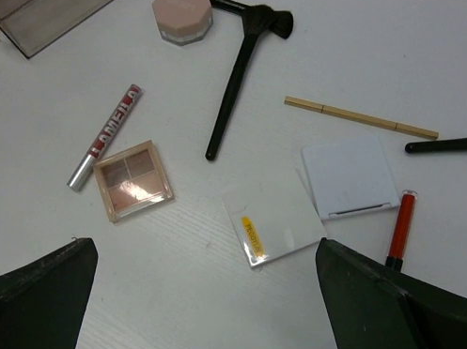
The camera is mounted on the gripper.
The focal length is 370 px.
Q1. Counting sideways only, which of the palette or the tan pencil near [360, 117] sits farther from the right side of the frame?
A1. the palette

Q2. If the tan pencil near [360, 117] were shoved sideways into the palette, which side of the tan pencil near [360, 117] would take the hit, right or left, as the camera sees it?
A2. left

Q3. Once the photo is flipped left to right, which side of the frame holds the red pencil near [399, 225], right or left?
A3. left

